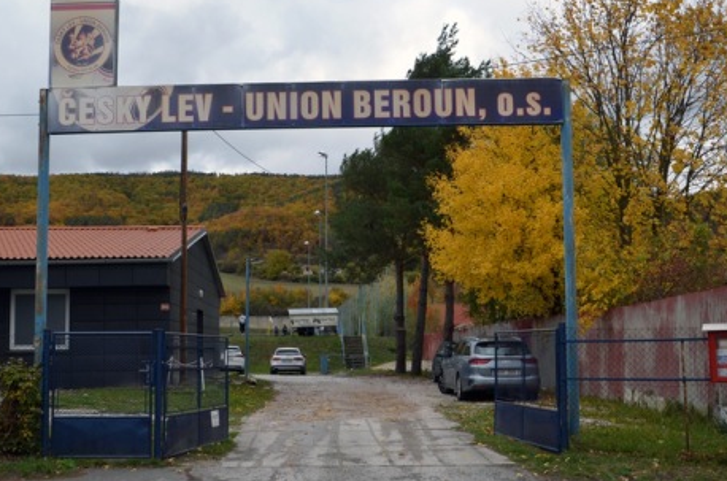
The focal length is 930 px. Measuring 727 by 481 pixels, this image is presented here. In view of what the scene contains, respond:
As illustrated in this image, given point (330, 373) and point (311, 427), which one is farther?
point (330, 373)

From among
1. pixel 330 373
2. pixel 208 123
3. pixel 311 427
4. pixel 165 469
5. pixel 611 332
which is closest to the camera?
pixel 165 469

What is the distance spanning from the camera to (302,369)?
4742cm

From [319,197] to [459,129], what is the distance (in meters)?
32.6

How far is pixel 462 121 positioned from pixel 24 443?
785 centimetres

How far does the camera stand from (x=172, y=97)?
14308mm

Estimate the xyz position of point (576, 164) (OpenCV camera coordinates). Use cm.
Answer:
(543, -194, 2364)

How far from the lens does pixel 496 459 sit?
13022 millimetres

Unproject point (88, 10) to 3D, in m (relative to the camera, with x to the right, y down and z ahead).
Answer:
(-4.31, -3.60, 14.44)

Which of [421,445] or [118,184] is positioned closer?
[421,445]

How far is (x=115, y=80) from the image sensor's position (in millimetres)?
14421

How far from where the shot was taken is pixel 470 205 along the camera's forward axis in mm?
25920

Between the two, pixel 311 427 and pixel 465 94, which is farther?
pixel 311 427

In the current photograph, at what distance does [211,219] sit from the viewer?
61.2 metres

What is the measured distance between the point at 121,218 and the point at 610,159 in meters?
33.9

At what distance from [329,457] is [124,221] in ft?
132

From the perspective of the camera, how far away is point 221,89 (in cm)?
1433

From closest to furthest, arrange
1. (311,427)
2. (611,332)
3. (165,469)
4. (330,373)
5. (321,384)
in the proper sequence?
1. (165,469)
2. (311,427)
3. (611,332)
4. (321,384)
5. (330,373)

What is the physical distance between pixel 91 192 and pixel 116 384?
42607 mm

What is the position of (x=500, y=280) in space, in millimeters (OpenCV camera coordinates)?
(3871, 1120, 26195)

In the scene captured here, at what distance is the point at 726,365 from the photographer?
477 inches

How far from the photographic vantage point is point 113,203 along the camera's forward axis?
53.4 m

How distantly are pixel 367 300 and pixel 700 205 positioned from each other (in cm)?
5210
